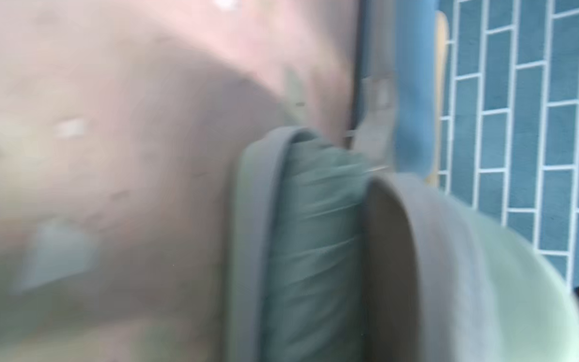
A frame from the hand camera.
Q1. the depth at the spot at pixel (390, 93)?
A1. Around 22.3 centimeters.

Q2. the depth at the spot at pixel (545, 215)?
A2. Around 57.2 centimeters.

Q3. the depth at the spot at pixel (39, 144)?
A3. Around 5.8 centimeters.

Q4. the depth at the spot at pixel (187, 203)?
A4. Around 9.2 centimeters.

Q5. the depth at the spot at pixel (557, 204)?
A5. Around 56.8 centimeters.

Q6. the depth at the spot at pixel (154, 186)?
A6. Around 8.1 centimeters.

